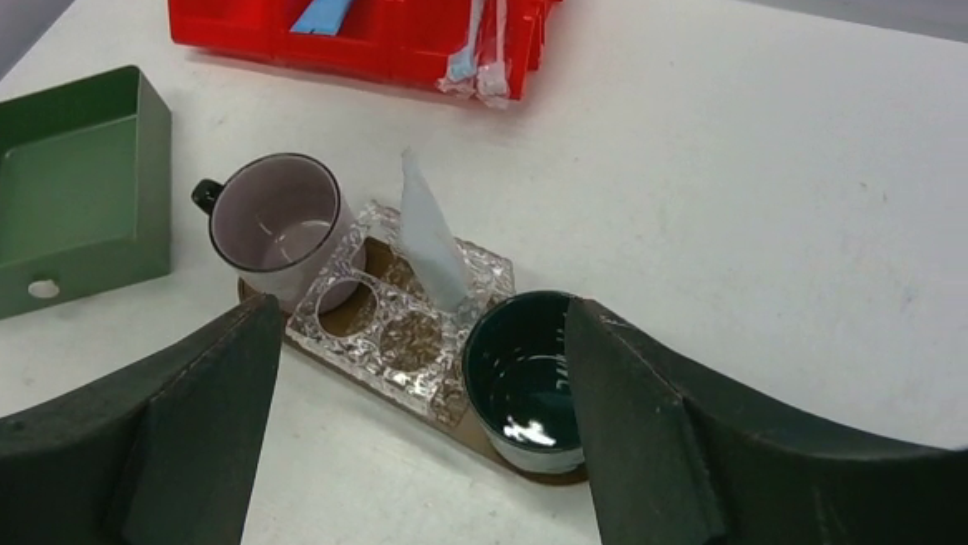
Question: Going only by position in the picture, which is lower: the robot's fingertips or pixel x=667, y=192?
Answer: The robot's fingertips.

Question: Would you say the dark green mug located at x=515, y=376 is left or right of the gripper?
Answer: Right.

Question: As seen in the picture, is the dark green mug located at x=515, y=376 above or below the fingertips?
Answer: Below.

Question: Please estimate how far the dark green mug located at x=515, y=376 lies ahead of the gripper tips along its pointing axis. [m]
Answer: Roughly 0.117 m.

